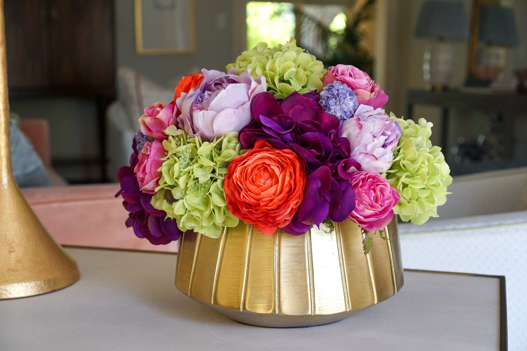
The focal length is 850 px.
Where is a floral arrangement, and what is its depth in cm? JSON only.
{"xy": [279, 151], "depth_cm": 90.7}
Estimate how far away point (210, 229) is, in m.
0.958
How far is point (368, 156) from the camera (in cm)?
92.8
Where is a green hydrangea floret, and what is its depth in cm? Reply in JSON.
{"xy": [196, 181], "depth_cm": 94.2}
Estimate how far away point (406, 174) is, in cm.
96.8
